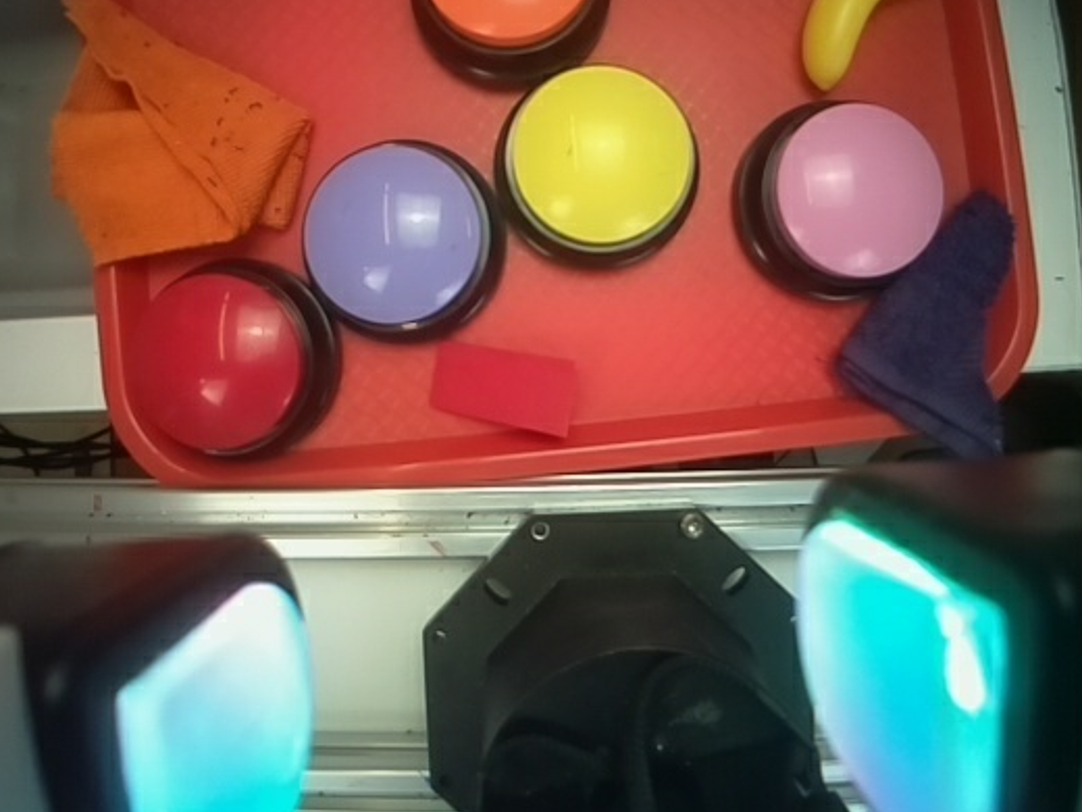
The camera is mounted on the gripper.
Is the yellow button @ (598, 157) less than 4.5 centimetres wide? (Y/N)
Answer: N
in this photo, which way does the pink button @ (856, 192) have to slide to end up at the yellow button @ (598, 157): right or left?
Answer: left
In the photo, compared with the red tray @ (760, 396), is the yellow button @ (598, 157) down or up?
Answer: up
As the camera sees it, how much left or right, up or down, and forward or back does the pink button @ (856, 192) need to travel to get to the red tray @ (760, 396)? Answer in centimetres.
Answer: left by 2.9 centimetres; down by 8.4 centimetres; forward by 3.2 centimetres
